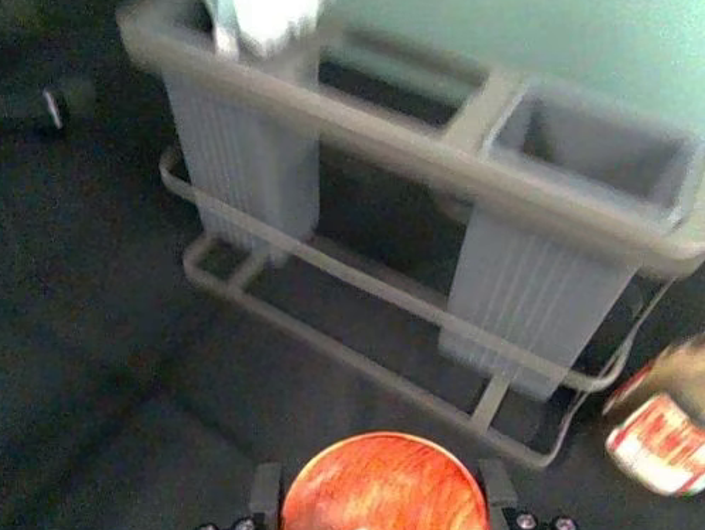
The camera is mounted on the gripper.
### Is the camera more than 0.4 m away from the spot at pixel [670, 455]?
No.

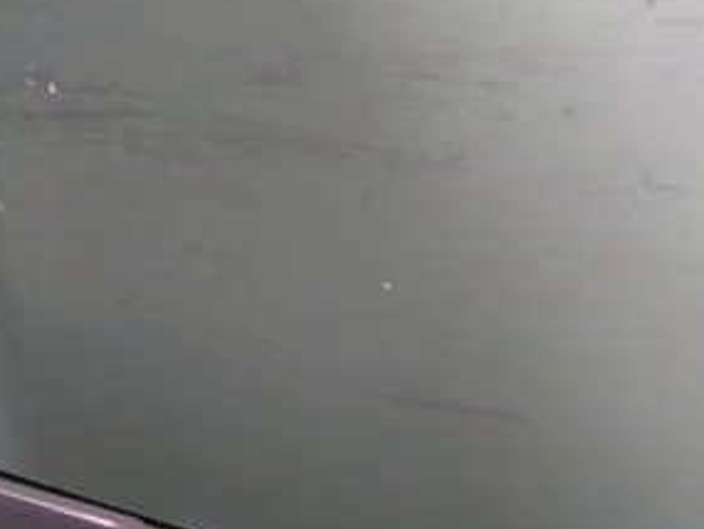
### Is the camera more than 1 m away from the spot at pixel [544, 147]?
No.

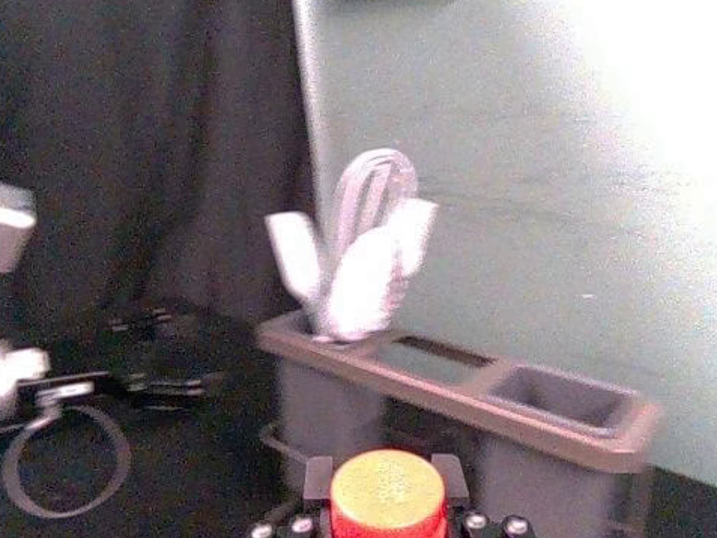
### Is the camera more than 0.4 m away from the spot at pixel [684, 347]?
Yes.

